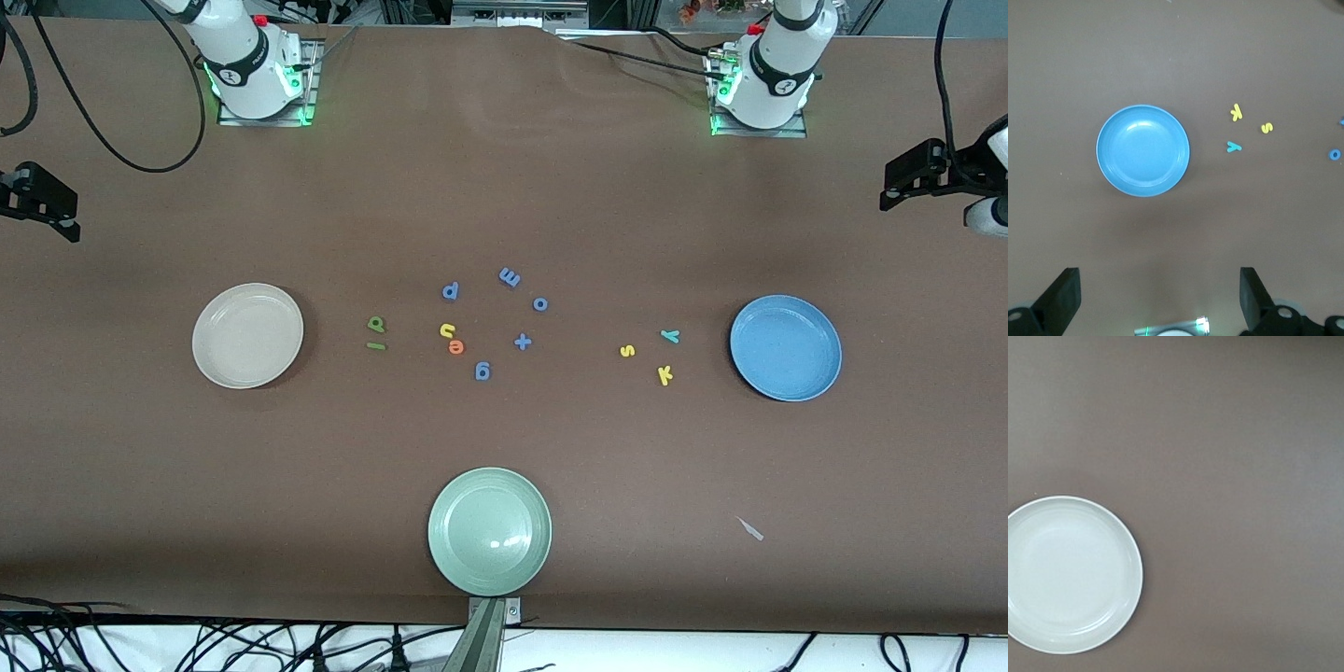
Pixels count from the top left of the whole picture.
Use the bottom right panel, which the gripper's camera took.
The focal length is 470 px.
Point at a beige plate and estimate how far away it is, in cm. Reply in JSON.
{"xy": [1061, 575], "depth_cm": 60.0}
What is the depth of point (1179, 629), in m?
0.617
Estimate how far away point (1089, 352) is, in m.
0.585
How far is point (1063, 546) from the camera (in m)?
0.597
